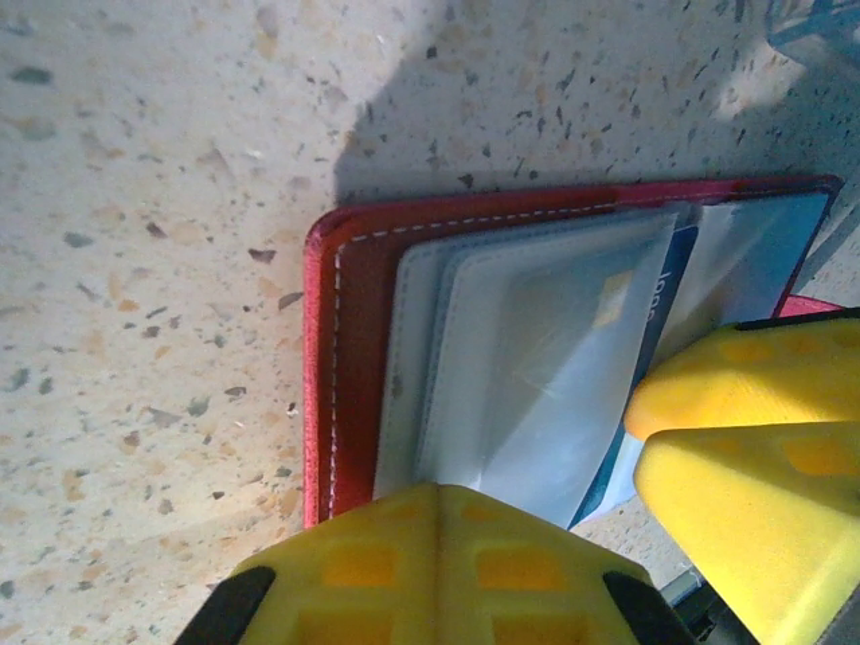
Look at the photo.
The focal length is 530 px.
Q: For a person standing opposite the camera and facing it, which side of the small gold square near (x=538, y=363) is the dark blue card near (x=668, y=276) on from their point of view, left or right?
Options: right | left
A: left
Q: If the image were rotated by 180 degrees, would the dark blue card near (x=668, y=276) lie to the right or left of the small gold square near (x=538, y=363)?
Options: right | left
A: left
